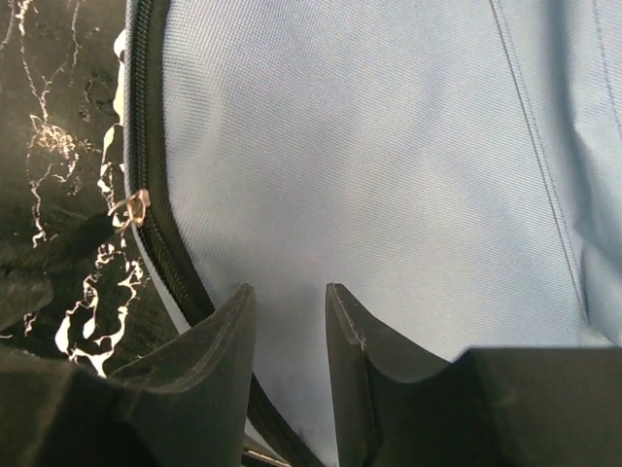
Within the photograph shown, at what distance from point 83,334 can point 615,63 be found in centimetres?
32.3

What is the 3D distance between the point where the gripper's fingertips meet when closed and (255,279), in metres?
0.043

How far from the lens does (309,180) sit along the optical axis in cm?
19.0

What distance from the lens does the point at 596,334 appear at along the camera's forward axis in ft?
0.736

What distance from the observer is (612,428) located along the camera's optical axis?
0.031m

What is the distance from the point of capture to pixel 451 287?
21.8 centimetres

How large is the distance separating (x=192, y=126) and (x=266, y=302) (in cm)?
8.2

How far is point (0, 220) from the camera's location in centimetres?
24.2

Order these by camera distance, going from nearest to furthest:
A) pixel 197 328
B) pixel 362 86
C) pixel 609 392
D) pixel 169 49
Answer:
pixel 609 392 < pixel 197 328 < pixel 169 49 < pixel 362 86

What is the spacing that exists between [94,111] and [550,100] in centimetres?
23.4

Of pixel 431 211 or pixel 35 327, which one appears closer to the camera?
pixel 431 211

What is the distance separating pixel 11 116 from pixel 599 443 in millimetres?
283

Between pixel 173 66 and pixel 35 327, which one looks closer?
pixel 173 66

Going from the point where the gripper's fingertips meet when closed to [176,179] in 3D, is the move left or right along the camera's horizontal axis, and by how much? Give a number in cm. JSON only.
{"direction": "left", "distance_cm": 4.6}

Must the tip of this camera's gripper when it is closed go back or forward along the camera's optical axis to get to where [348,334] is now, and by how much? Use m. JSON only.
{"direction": "back", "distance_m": 0.051}

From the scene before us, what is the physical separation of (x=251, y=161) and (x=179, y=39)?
5.3cm

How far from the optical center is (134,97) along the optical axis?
0.148 meters

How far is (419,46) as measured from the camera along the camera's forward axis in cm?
19.5

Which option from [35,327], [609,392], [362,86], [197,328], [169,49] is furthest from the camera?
[35,327]

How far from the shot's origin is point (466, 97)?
205 millimetres

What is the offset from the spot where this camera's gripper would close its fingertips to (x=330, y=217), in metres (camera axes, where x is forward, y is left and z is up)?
(0.048, -0.016, 0.028)

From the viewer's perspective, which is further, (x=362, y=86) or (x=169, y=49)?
(x=362, y=86)

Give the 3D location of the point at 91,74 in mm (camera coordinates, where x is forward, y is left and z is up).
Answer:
(221, 118, 85)

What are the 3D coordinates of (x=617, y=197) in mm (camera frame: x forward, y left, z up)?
(208, -149, 17)

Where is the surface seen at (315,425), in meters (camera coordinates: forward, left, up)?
(0.200, -0.002, -0.092)

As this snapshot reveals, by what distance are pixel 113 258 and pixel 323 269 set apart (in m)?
0.133

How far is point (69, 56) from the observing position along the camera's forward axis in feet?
0.717
